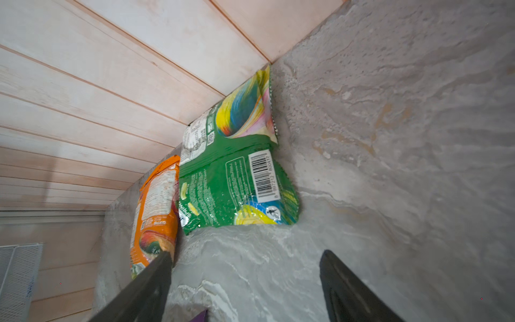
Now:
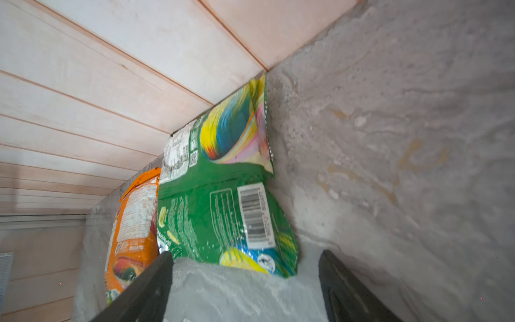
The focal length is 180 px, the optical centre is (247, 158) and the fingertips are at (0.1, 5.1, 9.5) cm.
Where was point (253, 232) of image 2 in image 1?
[261, 189]
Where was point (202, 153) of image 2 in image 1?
[218, 132]
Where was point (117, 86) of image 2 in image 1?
[147, 80]
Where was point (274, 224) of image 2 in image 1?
[279, 183]
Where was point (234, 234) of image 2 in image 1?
[246, 193]
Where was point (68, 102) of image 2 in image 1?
[105, 96]
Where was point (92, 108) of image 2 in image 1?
[124, 101]
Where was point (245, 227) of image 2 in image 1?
[255, 185]
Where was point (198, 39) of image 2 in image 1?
[215, 39]
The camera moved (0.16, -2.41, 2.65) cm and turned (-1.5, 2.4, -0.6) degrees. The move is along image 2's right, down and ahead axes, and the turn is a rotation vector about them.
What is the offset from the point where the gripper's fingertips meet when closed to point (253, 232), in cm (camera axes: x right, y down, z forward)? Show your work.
Match in image 1: (261, 189)
Lens distortion: small
With the camera's turn undone = (261, 189) rotated by (1.5, -2.4, 0.6) degrees = (253, 184)
Disparity in y = 184 - 232 = -48 px
Pixels from centre = 184 - 158 = 26 px
Depth = (focal length · move down - pixels from centre · move ahead) / disparity = (180 · (-2.41) - 26 · 2.65) / (-48) = (-433.8 - 68.9) / (-48) = -502.7 / (-48) = 10.5 cm
Right of the camera ≈ 0.3 cm
Down from the camera ≈ 4.0 cm
From the fingertips = (right, down, depth) - fingertips = (0.3, 4.0, 10.5) - (0.1, 5.1, 9.5) = (0.2, -1.1, 1.0) cm
Between the fingers? maybe
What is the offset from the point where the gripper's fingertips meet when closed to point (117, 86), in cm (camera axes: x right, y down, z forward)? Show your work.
Match in image 1: (147, 80)
Lens distortion: small
With the camera's turn undone = (147, 80) rotated by (1.5, -2.4, 0.6) degrees = (136, 71)
Disparity in x = 136 - 117 = 19 px
Pixels from centre = 136 - 247 = -111 px
Depth = (focal length · move right - pixels from centre · move ahead) / disparity = (180 · 0.16 - (-111) · 2.65) / 19 = (28.8 - (-294.15)) / 19 = 322.95 / 19 = 17.0 cm
Right of the camera ≈ -12.2 cm
Down from the camera ≈ -6.4 cm
From the fingertips = (right, down, depth) - fingertips = (-12.2, -6.4, 17.0) - (0.1, 5.1, 9.5) = (-12.3, -11.5, 7.5) cm
Between the fingers? no
